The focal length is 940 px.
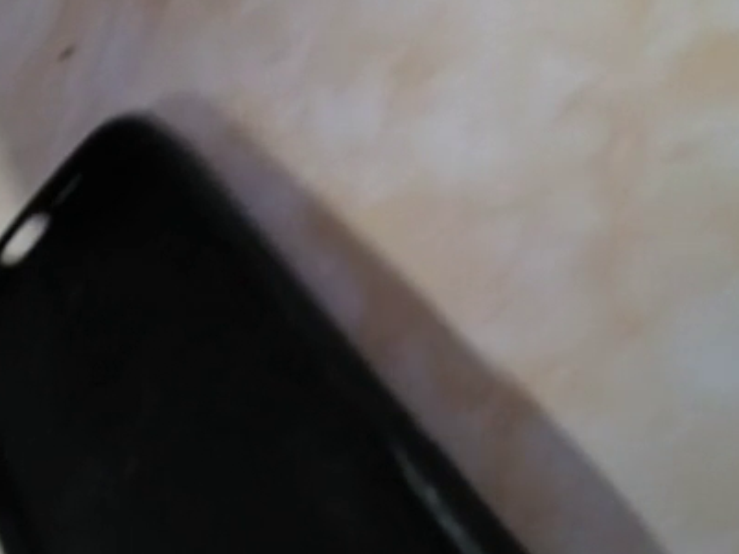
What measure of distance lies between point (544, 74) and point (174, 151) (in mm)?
72

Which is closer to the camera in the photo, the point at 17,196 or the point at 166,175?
the point at 166,175

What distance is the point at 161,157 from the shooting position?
0.575 ft

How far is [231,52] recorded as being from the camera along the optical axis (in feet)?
0.590

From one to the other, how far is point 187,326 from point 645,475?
8.0 centimetres

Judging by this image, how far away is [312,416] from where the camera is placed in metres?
0.140

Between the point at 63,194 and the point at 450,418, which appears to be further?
the point at 63,194

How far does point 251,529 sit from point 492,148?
68 millimetres

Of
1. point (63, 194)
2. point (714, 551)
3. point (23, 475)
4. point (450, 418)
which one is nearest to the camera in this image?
point (714, 551)

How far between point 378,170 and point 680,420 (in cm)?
6.3

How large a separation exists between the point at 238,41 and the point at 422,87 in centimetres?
4.6

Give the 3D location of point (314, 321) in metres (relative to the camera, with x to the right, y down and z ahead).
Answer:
(-0.009, 0.007, 0.147)

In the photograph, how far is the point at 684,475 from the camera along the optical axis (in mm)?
113

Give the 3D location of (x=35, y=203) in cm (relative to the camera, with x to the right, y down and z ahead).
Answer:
(-7.0, -1.5, 19.0)

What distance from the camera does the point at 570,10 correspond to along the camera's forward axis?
0.144 metres

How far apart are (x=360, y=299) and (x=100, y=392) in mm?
52

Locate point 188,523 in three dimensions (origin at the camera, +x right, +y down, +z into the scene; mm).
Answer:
(-28, 39, 144)

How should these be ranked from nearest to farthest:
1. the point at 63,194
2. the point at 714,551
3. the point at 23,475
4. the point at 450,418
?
the point at 714,551
the point at 450,418
the point at 23,475
the point at 63,194

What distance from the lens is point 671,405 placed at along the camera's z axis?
0.384ft

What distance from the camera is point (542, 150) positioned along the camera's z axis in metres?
0.139

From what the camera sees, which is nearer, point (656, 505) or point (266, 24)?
point (656, 505)

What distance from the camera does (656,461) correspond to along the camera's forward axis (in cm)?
11.6

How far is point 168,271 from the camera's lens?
0.542ft
